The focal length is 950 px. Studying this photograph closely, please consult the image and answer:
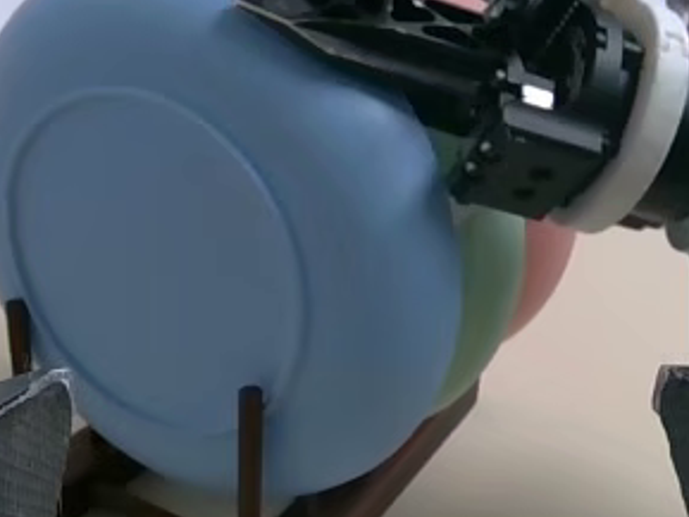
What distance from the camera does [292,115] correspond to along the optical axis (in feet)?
0.84

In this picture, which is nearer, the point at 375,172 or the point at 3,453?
the point at 3,453

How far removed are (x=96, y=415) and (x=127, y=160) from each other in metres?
0.10

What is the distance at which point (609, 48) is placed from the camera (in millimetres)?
260

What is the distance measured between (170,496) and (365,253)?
6.49 inches

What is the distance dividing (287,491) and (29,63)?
0.16 metres

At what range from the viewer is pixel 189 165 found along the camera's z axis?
0.27 m

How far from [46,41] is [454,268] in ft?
0.46

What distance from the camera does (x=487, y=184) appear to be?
0.27 metres

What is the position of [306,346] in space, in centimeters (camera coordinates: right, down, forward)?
(-1.1, 2.6, 27.2)

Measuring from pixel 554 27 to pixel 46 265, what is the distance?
180 mm

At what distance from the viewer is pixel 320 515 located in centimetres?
34.4

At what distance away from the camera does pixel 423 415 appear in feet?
0.94

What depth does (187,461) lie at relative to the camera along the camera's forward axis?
31.4 centimetres

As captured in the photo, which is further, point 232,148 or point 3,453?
point 232,148

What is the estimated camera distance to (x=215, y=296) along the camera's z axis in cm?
28.2

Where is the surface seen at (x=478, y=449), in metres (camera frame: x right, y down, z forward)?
(0.059, 0.086, 0.422)

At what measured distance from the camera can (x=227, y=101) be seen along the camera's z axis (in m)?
0.26

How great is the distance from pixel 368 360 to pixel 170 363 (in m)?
0.07

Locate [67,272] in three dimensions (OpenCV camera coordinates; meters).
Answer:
(-0.093, 0.005, 0.313)
